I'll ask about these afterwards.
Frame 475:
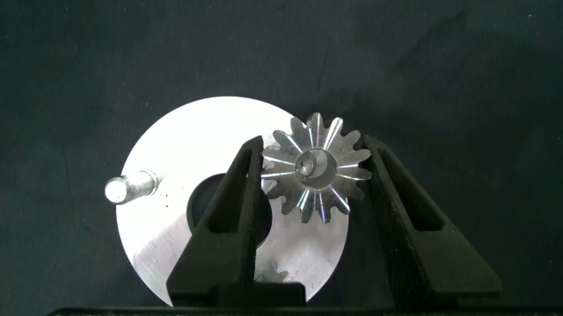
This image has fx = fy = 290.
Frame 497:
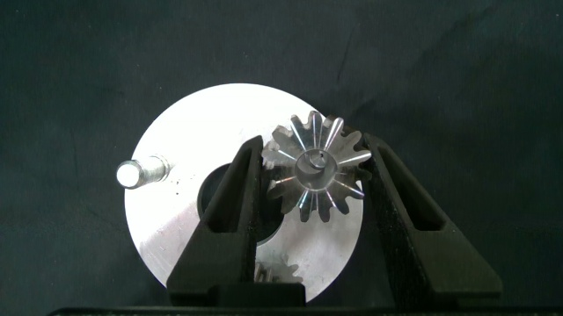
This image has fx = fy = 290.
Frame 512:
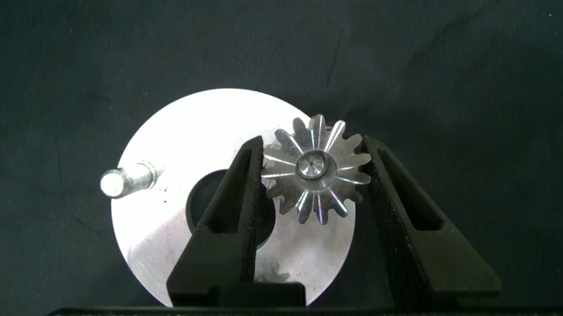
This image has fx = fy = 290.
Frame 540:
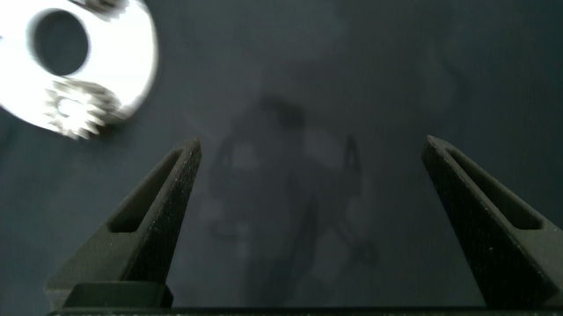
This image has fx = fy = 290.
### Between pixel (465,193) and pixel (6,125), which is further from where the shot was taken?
Pixel (6,125)

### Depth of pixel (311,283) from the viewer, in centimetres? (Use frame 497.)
Around 16.4cm

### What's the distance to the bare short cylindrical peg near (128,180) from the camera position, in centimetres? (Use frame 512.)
Around 13.1cm

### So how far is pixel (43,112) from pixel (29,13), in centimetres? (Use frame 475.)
Around 5.7cm

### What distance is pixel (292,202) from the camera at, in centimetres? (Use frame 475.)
Around 10.7cm

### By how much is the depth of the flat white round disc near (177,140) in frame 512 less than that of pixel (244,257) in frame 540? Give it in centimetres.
11.2cm

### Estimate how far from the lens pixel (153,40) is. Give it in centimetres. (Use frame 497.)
Around 15.9cm

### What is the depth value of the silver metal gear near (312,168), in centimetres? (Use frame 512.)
Around 10.6cm

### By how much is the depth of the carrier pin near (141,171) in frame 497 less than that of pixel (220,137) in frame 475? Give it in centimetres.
2.7cm

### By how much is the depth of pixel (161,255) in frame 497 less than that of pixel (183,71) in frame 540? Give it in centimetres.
6.9cm

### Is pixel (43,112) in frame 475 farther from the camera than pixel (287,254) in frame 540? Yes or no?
No

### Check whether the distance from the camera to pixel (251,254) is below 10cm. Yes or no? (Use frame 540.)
No

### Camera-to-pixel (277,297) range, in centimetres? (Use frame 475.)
Around 6.1cm

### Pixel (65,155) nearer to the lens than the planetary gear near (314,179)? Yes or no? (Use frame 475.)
No

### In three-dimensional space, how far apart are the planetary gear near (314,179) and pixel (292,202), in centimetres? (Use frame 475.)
Around 1.2cm

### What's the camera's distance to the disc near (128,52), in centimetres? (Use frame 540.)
Around 22.3cm

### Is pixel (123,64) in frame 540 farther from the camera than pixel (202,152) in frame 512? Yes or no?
Yes

